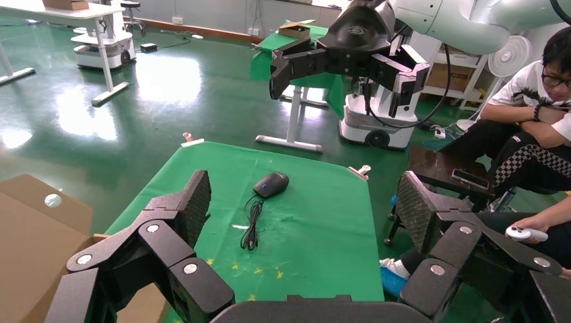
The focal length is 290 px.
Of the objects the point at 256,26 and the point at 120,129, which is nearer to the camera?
the point at 120,129

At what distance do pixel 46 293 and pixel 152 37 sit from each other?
15.232ft

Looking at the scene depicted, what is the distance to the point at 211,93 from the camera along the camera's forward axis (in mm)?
2791

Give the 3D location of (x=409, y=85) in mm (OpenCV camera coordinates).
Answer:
(106, -69, 251)

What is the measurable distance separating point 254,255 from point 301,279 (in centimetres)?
10.6

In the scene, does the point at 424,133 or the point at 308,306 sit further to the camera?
the point at 424,133

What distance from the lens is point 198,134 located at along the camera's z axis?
217.0 cm

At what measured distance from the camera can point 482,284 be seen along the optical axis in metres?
0.101

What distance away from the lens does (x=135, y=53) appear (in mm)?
3266

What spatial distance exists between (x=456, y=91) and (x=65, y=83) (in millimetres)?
3937

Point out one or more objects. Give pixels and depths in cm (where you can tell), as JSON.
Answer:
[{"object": "mouse", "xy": [272, 184], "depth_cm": 75.4}, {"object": "seated person", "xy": [532, 101]}]

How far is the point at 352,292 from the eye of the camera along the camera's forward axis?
0.547 meters

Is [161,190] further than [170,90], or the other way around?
[170,90]

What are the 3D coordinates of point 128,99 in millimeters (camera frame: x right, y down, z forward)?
(-1358, -564, 2517)

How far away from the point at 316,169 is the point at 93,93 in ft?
8.288

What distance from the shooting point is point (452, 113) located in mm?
3109

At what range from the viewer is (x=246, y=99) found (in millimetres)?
2776

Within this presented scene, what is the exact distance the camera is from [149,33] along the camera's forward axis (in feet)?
14.253
